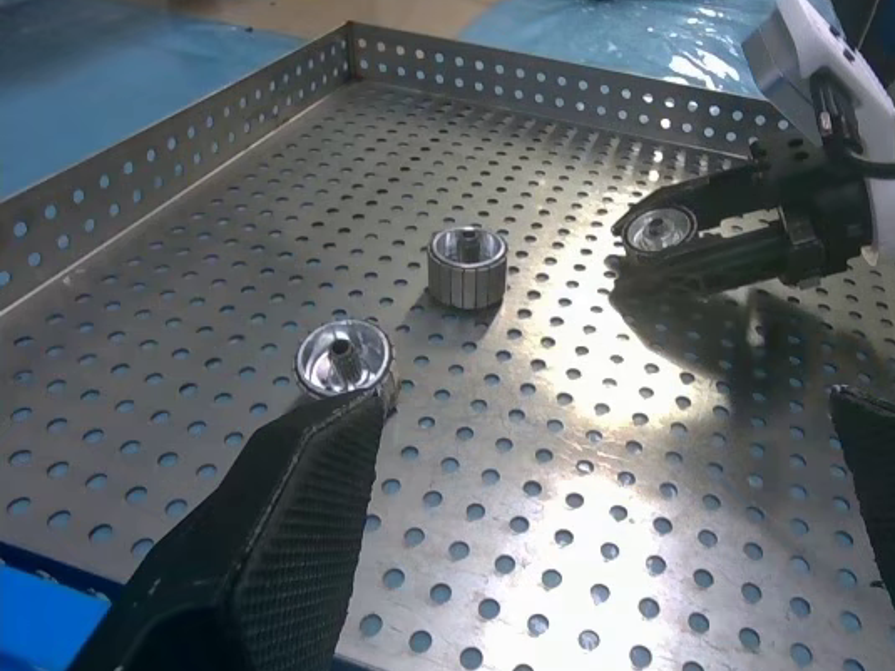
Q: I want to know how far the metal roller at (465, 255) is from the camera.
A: Around 11.3 inches
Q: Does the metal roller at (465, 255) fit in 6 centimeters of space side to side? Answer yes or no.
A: Yes
